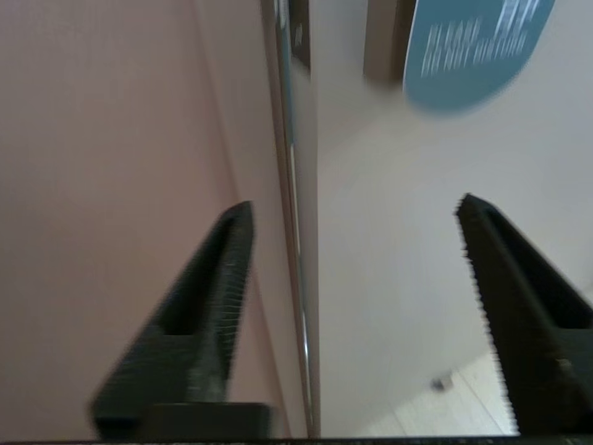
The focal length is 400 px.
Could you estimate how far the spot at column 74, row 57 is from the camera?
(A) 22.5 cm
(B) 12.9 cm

A

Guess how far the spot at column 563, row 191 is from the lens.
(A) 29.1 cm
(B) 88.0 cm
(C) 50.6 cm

C

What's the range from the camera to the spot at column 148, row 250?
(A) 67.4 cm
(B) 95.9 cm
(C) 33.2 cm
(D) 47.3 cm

C

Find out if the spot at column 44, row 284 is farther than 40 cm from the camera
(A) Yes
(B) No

B

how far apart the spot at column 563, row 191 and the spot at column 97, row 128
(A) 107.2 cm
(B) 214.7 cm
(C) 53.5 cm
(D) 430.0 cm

C

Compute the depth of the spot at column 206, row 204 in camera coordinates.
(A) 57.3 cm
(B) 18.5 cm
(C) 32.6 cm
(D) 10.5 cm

C

